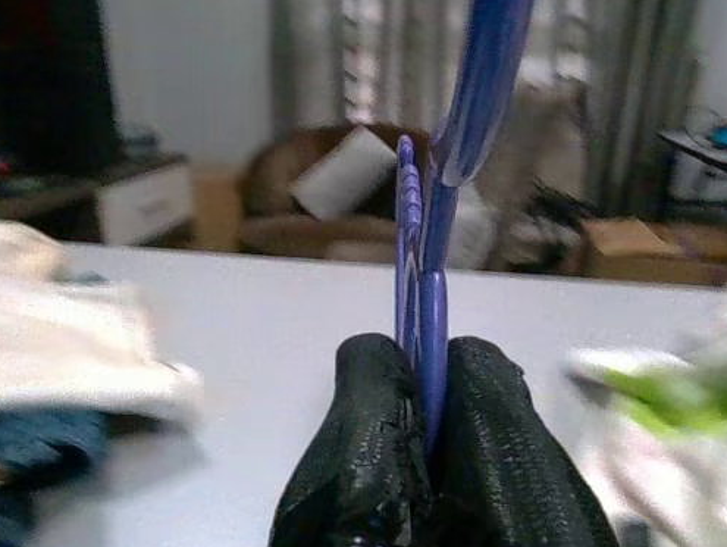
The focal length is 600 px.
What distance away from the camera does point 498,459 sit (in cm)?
6.6

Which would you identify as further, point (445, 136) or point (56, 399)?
point (56, 399)

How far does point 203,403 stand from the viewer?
43.8 centimetres

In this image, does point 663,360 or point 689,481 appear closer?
point 689,481

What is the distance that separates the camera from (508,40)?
0.205 ft

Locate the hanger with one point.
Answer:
(445, 172)

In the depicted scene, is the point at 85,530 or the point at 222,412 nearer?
the point at 85,530

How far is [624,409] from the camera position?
1.305 ft

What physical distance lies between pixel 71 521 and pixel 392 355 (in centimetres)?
31.7

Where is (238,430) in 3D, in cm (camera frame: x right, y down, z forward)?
(-8.6, 10.7, 40.7)

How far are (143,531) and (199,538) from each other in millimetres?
31

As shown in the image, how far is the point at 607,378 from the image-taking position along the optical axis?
1.436 ft

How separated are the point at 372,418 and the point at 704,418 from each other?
36.1 cm

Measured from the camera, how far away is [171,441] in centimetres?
39.4

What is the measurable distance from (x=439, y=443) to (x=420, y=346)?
1.4 centimetres

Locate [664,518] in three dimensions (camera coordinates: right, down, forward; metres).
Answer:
(0.156, 0.127, 0.304)

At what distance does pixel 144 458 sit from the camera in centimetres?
37.9

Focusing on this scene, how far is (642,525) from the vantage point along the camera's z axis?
0.990 ft
